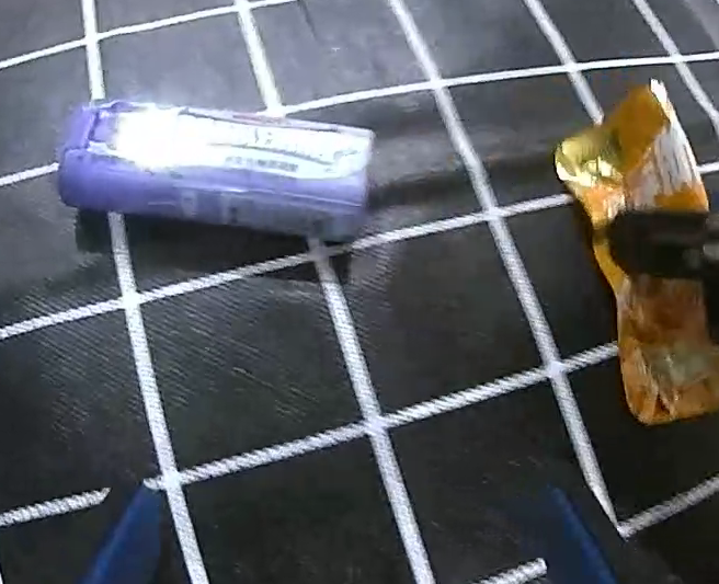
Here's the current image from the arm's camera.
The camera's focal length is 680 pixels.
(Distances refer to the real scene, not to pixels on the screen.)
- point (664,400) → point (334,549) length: 83 mm.
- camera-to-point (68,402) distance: 136 mm.
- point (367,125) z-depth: 171 mm.
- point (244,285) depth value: 151 mm.
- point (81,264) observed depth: 148 mm.
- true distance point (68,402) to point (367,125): 101 mm.
